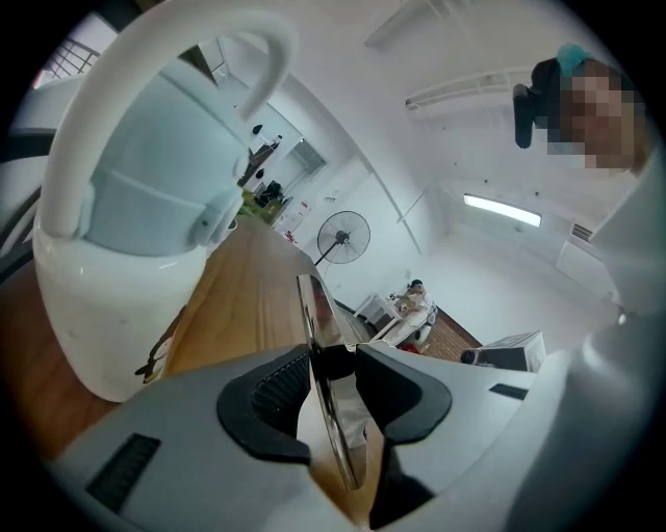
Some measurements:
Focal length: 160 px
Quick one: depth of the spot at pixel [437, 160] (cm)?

229.8 centimetres

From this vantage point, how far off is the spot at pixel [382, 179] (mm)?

2268 millimetres

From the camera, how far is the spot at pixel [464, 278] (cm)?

269.1 centimetres

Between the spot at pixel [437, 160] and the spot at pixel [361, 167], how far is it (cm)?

148.0 centimetres

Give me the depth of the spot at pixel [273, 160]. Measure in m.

3.180 metres

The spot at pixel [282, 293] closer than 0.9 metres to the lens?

Yes

